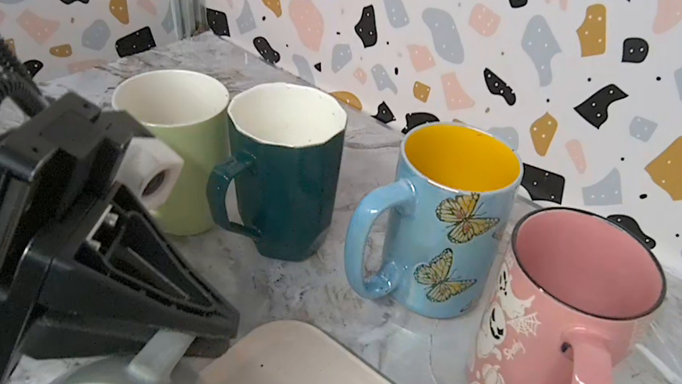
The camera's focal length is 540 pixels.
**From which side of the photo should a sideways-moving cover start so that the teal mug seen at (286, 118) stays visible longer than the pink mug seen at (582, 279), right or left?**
right

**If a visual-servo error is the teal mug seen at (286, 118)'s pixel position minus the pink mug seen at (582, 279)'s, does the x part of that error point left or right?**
left

